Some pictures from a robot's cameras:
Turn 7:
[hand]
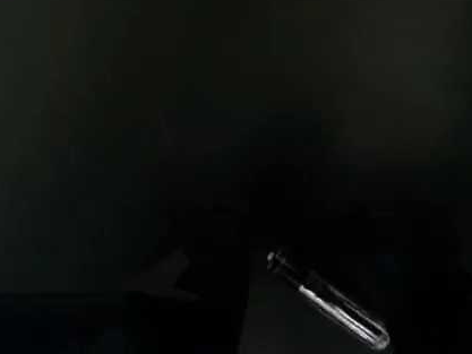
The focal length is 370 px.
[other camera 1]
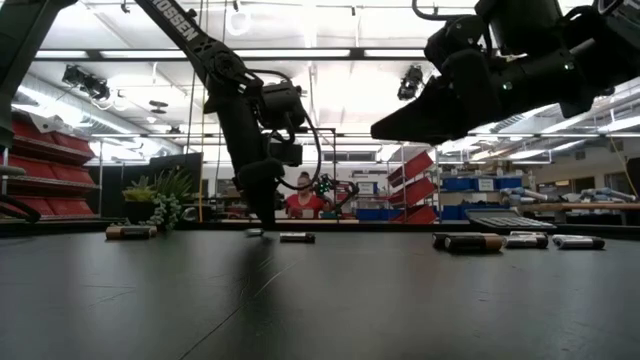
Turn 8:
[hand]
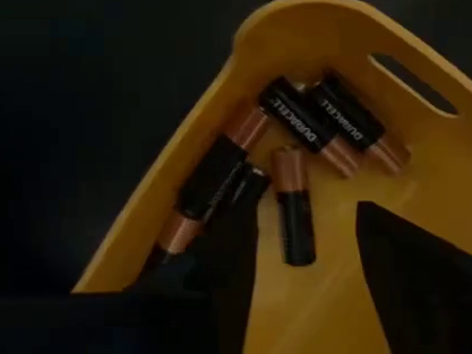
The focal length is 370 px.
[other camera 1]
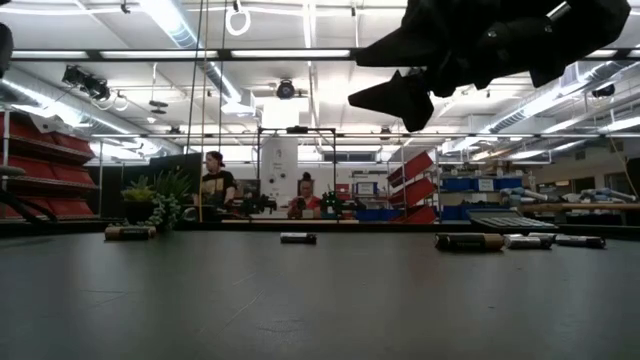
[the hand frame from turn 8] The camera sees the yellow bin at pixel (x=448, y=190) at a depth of 5.6 in.
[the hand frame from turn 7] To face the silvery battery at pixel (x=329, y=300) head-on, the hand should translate 0.4 in right and 1.3 in down.
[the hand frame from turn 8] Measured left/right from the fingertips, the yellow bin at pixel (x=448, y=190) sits 2.3 in right.
